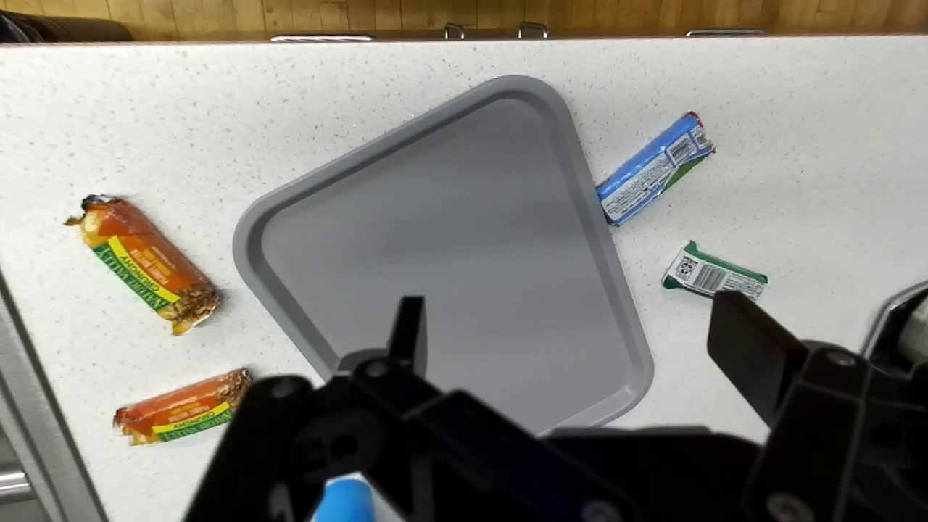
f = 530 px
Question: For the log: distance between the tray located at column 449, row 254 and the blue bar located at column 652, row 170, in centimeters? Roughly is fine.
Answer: about 20 centimeters

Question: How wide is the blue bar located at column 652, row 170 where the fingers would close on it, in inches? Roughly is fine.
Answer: about 2 inches

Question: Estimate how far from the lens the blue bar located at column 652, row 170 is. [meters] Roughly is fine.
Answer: about 0.48 meters

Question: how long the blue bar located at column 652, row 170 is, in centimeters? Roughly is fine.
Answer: about 12 centimeters

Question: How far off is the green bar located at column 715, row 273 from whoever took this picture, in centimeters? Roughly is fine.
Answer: about 55 centimeters

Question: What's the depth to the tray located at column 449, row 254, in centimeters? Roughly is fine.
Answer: about 49 centimeters

